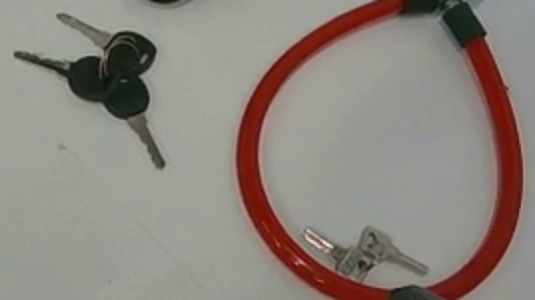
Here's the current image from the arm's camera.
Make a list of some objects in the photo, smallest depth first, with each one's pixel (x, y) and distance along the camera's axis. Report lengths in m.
black-headed key: [86, 79]; 0.436 m
black-headed key: [128, 101]; 0.438 m
black-headed key: [124, 51]; 0.447 m

